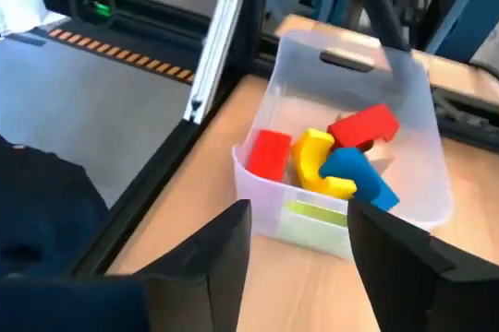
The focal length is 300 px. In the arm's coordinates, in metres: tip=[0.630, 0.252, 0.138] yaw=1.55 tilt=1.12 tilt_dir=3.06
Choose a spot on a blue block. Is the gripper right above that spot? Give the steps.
Blue block: pixel (346, 165)
Spot straight below the gripper: (258, 320)
Error right in the picture: about 0.065 m
Error up in the picture: about 0.107 m
Picture right, in the arm's axes = (cos(yaw), sin(yaw)) = (cos(1.55), sin(1.55)) = (0.021, 1.000)
Picture up, in the arm's axes = (-sin(yaw), cos(yaw)) = (-1.000, 0.021)
Move = error right * picture right + error up * picture up = 0.065 * (0.021, 1.000) + 0.107 * (-1.000, 0.021) = (-0.106, 0.067) m
New position = tip + move = (0.630, 0.252) + (-0.106, 0.067) = (0.524, 0.319) m
Length of the move = sqrt((-0.106)^2 + 0.067^2) = 0.125 m
Lined up (within 0.02 m)? 0.125 >= 0.02, so no
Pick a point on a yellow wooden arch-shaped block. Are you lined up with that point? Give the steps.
Yellow wooden arch-shaped block: pixel (310, 148)
Spot straight below the gripper: (258, 320)
Error right in the picture: about 0.037 m
Error up in the picture: about 0.126 m
Picture right, in the arm's axes = (cos(yaw), sin(yaw)) = (cos(1.55), sin(1.55)) = (0.021, 1.000)
Picture up, in the arm's axes = (-sin(yaw), cos(yaw)) = (-1.000, 0.021)
Move = error right * picture right + error up * picture up = 0.037 * (0.021, 1.000) + 0.126 * (-1.000, 0.021) = (-0.125, 0.040) m
New position = tip + move = (0.630, 0.252) + (-0.125, 0.040) = (0.505, 0.292) m
Length of the move = sqrt((-0.125)^2 + 0.040^2) = 0.131 m
Lined up (within 0.02 m)? 0.131 >= 0.02, so no
